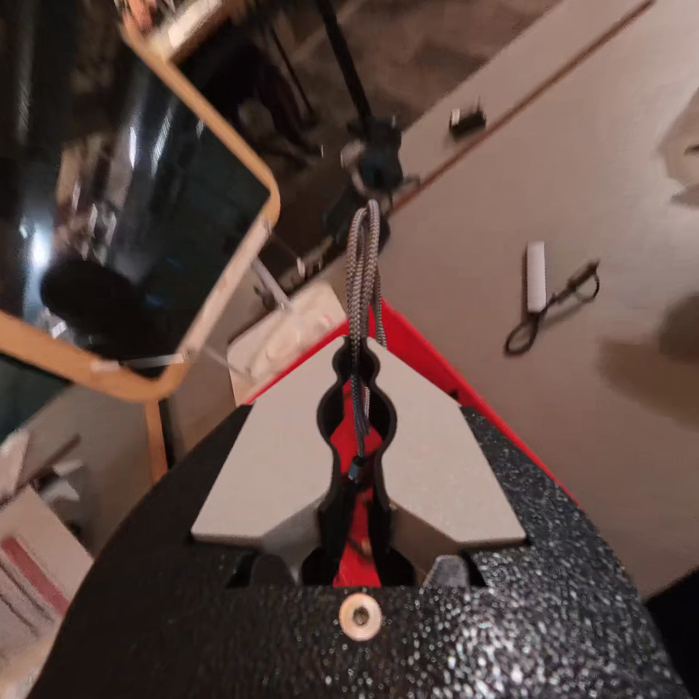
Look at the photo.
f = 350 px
Q: Compare the spot at pixel x=557, y=217 with the spot at pixel x=19, y=254: which one is closer to the camera?
A: spot at pixel x=19, y=254
Q: Between the spot at pixel x=196, y=250 and the spot at pixel x=675, y=468, which is further from where the shot was taken?
A: spot at pixel x=196, y=250
Q: how much further back is the spot at pixel x=652, y=0 compared to the spot at pixel x=516, y=338
Use millimetres. A rough figure will do. Just the number.
A: 180
Q: Kindly provide the distance between the grey hub near x=535, y=276 and the spot at pixel x=675, y=468. Use millimetres. A rough figure will do. Just the number.
A: 249
